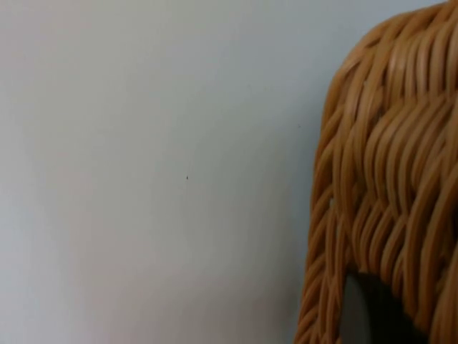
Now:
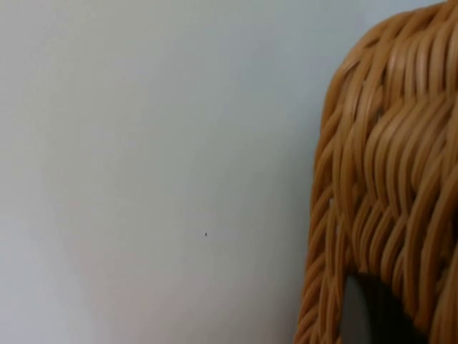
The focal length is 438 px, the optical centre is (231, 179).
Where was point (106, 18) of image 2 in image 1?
out of view
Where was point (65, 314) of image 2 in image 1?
[25, 236]
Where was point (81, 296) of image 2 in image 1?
[45, 219]
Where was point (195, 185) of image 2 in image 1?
[177, 113]
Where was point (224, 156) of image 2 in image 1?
[211, 86]
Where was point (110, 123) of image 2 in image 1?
[86, 28]
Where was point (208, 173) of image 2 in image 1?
[192, 102]
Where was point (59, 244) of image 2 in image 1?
[22, 159]
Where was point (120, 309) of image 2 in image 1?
[87, 237]
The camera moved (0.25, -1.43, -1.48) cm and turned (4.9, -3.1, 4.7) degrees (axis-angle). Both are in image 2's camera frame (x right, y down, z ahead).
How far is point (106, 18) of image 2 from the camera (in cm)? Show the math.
In image 1: out of view, so can't triangulate
Depth ≈ 18.7 cm
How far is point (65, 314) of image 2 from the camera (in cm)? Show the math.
In image 1: (25, 236)
Lens distortion: small
Corrected for the turn = (25, 236) rotated by (-4.9, 3.1, -4.7) degrees = (57, 289)
Parallax in y = 289 - 314 = -25 px
Pixels from centre = 289 - 179 = 110 px
Depth = (focal length · move down - pixels from centre · move ahead) / parallax = (438 · (-1.43) - 110 · (-1.48)) / (-25) = (-626.34 - (-162.8)) / (-25) = -463.54 / (-25) = 18.5 cm
